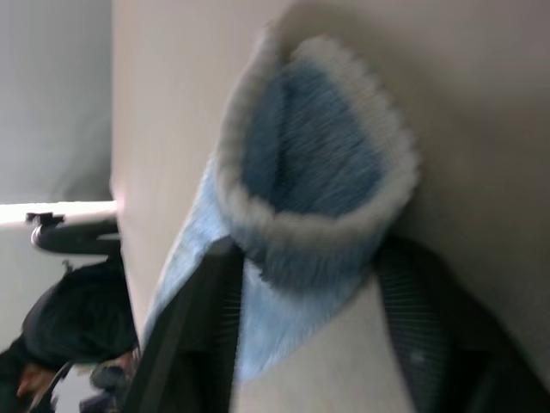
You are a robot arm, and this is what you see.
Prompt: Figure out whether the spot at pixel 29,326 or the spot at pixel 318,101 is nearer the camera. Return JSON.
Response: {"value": "spot at pixel 318,101"}

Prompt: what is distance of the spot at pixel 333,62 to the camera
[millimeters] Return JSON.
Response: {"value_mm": 91}

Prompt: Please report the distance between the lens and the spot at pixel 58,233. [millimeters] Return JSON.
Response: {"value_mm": 824}

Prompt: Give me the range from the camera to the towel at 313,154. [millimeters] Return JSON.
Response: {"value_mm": 99}

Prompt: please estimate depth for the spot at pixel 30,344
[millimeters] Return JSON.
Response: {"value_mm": 880}

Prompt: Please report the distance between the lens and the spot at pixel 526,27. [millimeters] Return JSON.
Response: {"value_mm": 68}

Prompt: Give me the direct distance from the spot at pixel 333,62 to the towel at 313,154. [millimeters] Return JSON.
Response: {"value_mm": 25}

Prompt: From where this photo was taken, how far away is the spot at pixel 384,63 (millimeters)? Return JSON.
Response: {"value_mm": 91}

